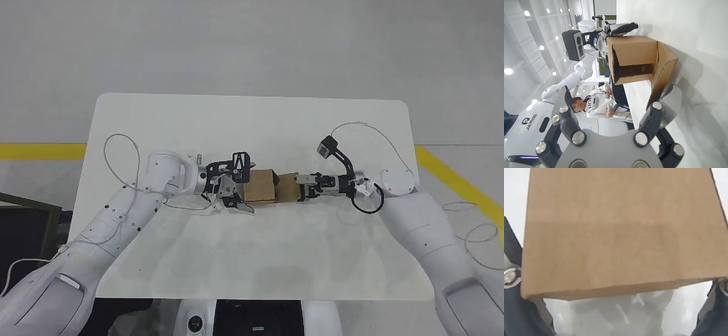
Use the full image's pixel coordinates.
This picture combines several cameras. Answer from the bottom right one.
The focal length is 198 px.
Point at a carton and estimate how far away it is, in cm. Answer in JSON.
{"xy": [619, 199], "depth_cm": 8.2}
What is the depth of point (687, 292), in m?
0.151
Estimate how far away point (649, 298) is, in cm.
14.8
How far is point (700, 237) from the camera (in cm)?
7.9
